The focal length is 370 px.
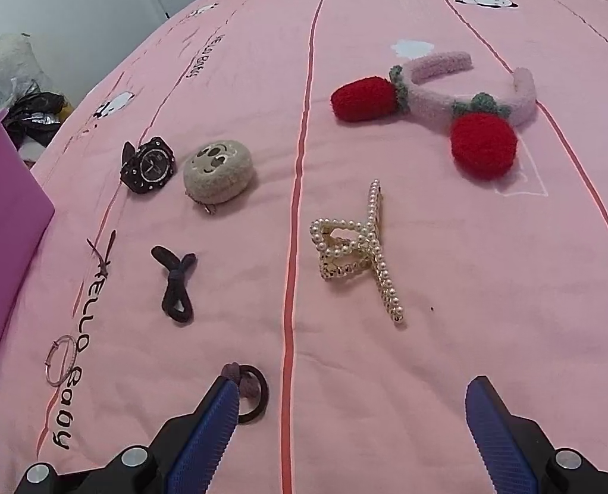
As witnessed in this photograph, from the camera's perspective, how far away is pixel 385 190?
11.29 inches

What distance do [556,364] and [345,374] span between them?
129mm

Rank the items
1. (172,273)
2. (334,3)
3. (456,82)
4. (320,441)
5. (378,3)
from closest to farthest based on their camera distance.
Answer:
(320,441), (172,273), (456,82), (378,3), (334,3)

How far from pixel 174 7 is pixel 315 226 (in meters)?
3.25

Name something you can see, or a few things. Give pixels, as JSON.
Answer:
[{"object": "hair tie", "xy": [251, 387]}]

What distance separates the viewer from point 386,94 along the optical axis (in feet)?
1.08

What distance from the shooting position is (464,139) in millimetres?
259

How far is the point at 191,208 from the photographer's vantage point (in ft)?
1.17

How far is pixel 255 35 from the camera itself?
2.093 feet

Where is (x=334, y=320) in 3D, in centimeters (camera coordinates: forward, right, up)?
(23.3, 1.9, -4.7)

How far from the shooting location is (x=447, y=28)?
46.6 centimetres

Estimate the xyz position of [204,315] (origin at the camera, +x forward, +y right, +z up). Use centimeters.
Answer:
(26.9, -7.7, -5.0)

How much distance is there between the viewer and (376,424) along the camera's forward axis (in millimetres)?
183

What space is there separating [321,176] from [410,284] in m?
0.14

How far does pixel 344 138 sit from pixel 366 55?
203 millimetres

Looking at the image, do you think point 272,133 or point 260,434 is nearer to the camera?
point 260,434

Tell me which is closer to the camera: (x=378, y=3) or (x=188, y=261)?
(x=188, y=261)

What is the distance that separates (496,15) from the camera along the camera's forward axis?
477mm
